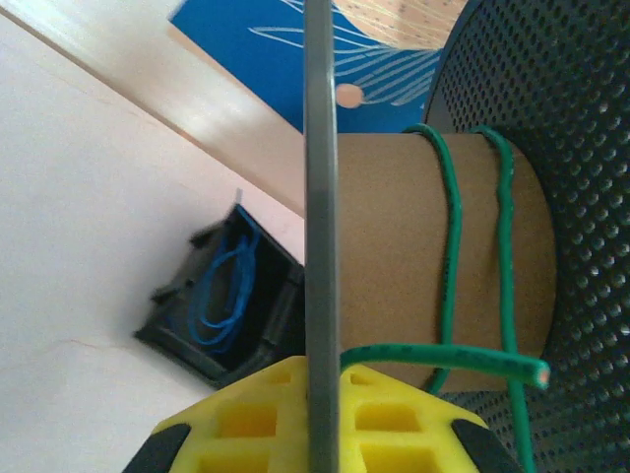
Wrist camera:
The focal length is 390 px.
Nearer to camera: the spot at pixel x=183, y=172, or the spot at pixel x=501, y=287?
spot at pixel x=501, y=287
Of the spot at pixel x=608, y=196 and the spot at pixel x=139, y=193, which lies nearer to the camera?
spot at pixel x=608, y=196
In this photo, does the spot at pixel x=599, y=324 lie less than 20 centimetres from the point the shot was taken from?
Yep.
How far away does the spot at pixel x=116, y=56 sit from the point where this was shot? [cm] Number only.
44
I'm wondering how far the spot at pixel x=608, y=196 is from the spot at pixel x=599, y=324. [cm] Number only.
3
